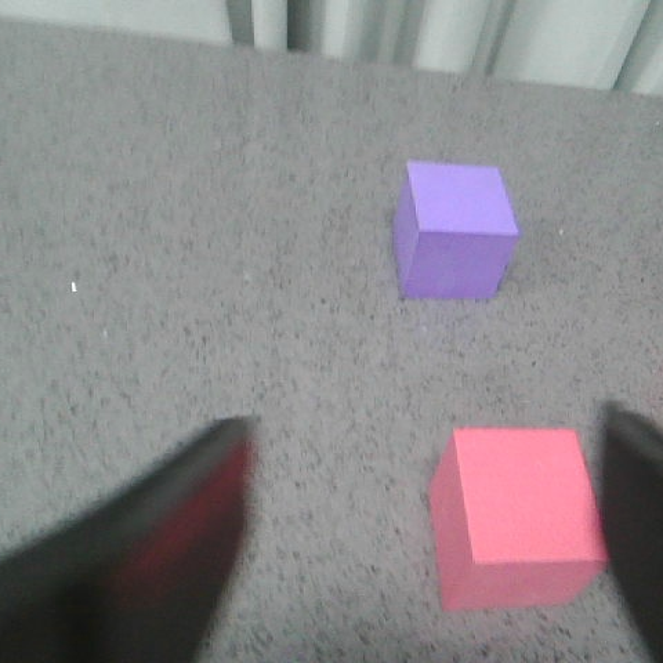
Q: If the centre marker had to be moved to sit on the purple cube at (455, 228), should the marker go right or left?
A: right
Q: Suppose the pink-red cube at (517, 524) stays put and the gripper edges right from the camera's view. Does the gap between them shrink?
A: yes
